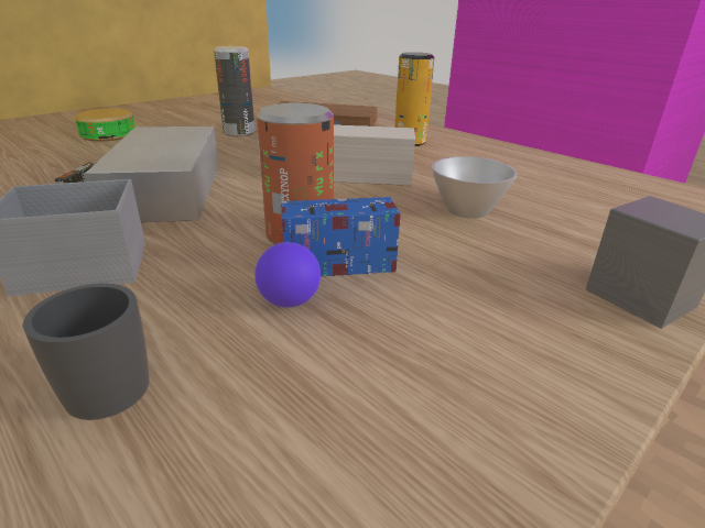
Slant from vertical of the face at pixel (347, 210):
88°
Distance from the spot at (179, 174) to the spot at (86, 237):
13cm
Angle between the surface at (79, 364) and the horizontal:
88°
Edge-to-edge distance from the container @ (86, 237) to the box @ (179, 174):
5cm
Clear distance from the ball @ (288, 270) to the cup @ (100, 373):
9cm
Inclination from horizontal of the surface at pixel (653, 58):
90°
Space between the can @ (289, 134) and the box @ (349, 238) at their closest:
1cm
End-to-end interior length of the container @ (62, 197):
9cm
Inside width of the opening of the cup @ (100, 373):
5cm
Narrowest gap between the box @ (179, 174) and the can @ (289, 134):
8cm
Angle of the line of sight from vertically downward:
60°
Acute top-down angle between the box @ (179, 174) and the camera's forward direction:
8°
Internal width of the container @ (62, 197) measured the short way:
7cm
